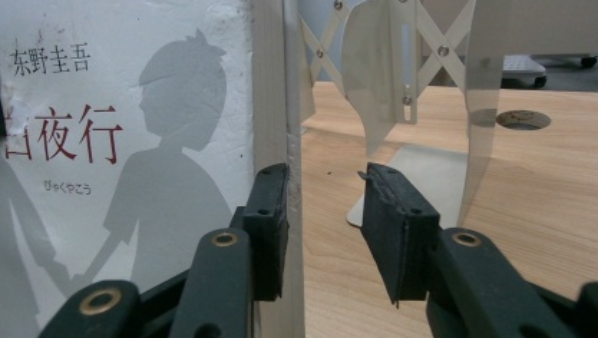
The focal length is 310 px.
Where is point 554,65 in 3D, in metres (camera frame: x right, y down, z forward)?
(1.408, -0.574, 1.705)

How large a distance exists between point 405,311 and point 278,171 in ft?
0.48

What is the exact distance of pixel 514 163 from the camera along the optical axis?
0.903ft

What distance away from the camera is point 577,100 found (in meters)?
0.34

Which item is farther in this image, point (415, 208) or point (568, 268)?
point (568, 268)

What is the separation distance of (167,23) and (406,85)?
10.05 inches

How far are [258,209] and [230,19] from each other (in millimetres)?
71

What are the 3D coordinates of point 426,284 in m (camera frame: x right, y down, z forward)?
(0.031, 0.028, 0.075)

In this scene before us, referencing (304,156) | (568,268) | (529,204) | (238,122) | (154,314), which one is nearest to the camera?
(154,314)

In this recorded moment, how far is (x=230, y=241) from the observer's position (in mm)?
69

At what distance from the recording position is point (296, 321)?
0.10 m

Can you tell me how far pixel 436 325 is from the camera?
0.07 m

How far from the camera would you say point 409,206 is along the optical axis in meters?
0.07

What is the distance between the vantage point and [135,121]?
120 millimetres

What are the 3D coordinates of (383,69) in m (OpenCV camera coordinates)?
(0.078, -0.092, 0.288)

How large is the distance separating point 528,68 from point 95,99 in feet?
6.43

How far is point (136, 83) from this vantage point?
0.12 m

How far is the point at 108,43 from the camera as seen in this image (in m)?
0.12

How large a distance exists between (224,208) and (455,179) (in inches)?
8.96

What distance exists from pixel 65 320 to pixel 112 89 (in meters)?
0.09

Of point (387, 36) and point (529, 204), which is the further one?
point (387, 36)

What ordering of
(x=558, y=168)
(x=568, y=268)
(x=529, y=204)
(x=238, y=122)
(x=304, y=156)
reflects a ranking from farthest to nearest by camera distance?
1. (x=304, y=156)
2. (x=558, y=168)
3. (x=529, y=204)
4. (x=568, y=268)
5. (x=238, y=122)
